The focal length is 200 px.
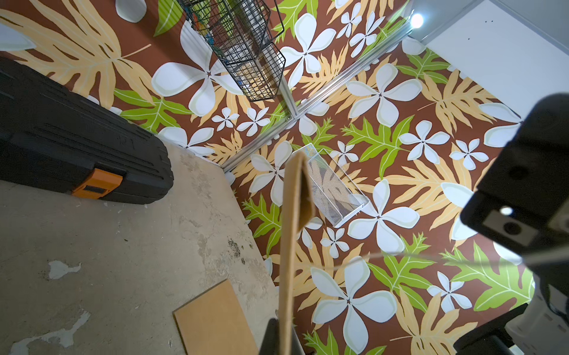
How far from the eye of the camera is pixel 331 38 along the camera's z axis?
2.095ft

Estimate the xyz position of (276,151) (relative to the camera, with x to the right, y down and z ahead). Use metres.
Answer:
(-0.028, -0.096, 0.851)

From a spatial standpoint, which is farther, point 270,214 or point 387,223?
point 270,214

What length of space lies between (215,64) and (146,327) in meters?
0.52

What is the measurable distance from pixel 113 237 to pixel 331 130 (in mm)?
714

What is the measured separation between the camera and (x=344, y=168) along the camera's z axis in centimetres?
73.9

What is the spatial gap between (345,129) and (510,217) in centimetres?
70.3

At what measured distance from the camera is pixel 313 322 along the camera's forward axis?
65.6cm

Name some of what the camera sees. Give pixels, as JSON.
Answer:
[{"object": "thin string", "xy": [400, 253]}]

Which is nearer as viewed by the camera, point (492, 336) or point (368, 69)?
point (492, 336)

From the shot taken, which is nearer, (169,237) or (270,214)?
(169,237)

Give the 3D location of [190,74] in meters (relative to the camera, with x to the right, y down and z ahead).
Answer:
(-0.234, -0.239, 0.503)

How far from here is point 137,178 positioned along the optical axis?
0.31m

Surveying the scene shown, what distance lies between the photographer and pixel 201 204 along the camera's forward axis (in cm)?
54.4

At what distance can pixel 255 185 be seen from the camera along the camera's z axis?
2.777ft

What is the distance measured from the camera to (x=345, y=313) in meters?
0.63

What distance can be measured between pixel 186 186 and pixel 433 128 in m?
0.80

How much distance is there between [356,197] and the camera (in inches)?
27.53
